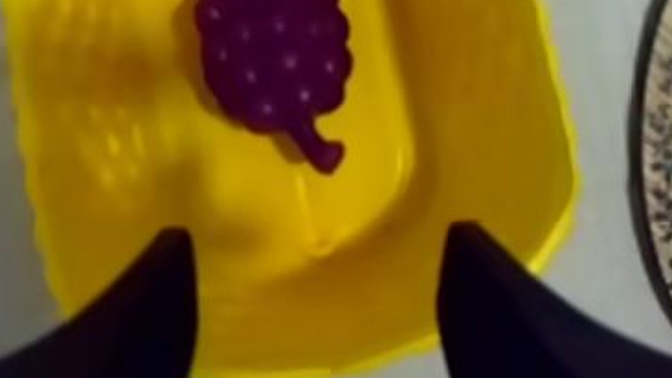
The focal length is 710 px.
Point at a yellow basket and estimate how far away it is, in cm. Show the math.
Pixel: (515, 120)
Endpoints: (18, 124), (542, 5)
Size in the image = √((542 - 18)² + (124 - 5)²) = 537 px
Real size ≈ 19.1 cm
Distance = focal length × real size / size in the image = 710 × 19.1 / 537 = 25.3 cm
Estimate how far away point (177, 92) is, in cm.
35.1
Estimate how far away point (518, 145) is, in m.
0.266
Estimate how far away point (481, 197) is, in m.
0.300
